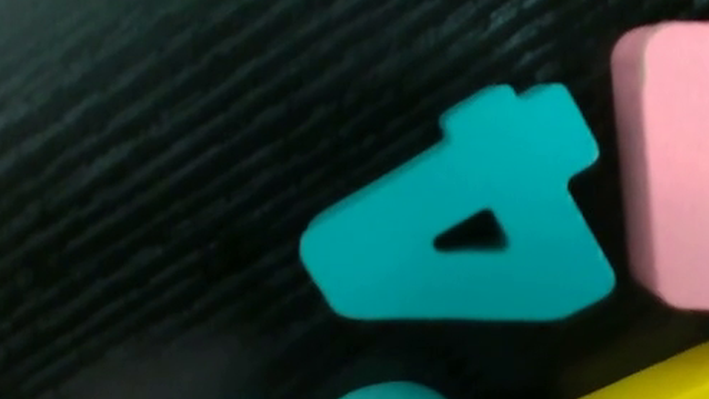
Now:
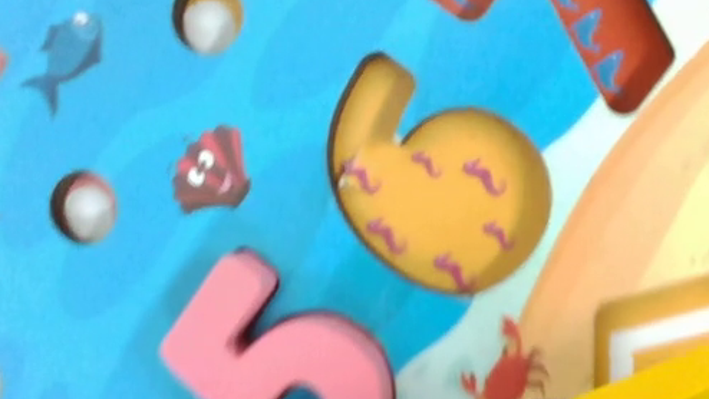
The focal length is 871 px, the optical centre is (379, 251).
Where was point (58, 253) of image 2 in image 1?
out of view
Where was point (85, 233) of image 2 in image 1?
out of view
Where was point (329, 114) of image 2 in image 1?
out of view
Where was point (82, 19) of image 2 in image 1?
out of view
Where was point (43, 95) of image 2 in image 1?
out of view
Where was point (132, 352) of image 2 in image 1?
out of view
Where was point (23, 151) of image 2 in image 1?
out of view
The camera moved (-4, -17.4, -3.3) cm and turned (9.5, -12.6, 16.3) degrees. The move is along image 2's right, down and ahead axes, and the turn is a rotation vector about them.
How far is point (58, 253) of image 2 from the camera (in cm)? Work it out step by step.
In image 1: out of view, so can't triangulate
Estimated depth ≈ 15.3 cm
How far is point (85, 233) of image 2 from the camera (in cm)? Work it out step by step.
In image 1: out of view, so can't triangulate
Estimated depth ≈ 15.1 cm
